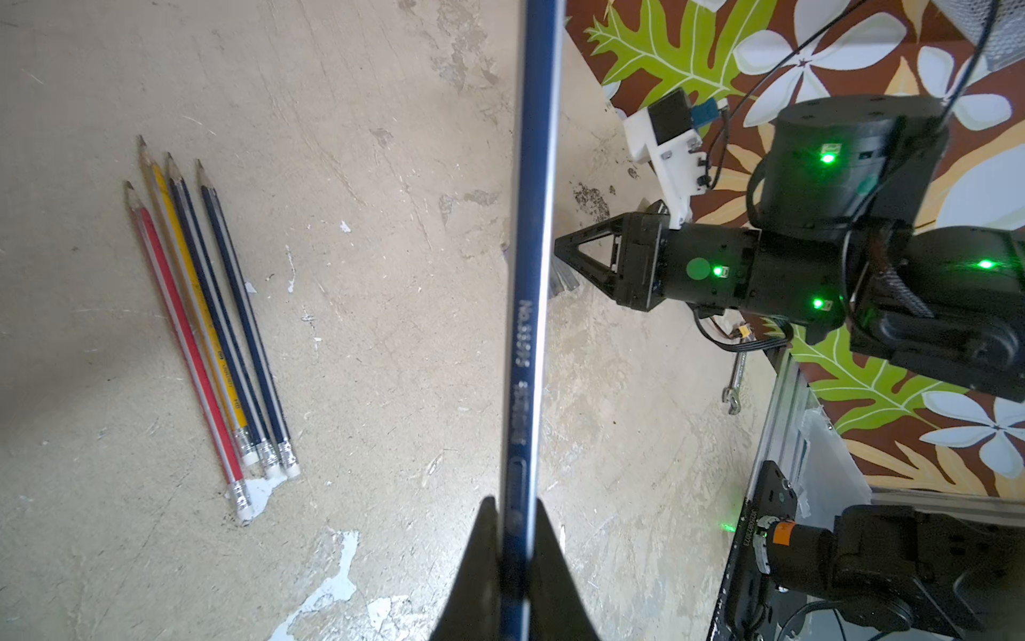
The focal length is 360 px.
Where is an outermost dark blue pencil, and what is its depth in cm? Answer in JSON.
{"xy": [275, 417], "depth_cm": 20.6}
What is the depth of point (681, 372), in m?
0.429
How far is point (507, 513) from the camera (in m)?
0.068
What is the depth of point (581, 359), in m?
0.348
